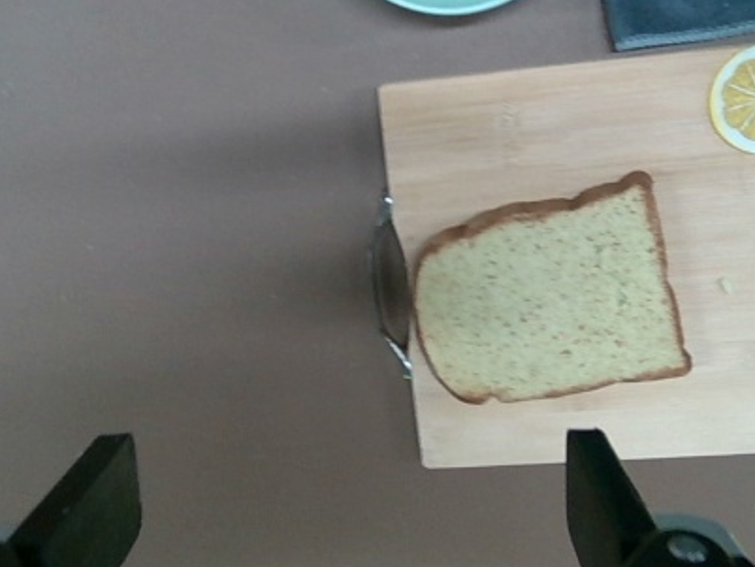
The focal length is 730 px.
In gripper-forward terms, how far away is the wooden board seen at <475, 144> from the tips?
Close to 24.8 cm.

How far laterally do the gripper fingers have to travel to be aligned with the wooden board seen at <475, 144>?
5.4 cm to the right, more or less.

